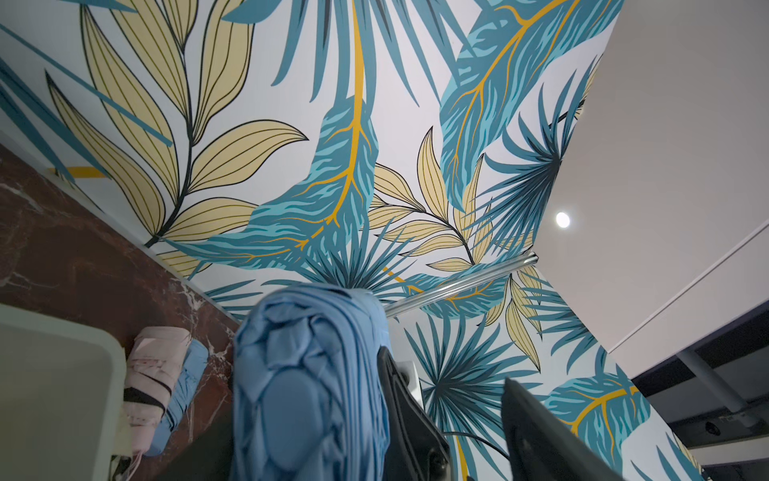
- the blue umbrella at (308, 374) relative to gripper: left by 2 cm; up by 3 cm; back by 2 cm
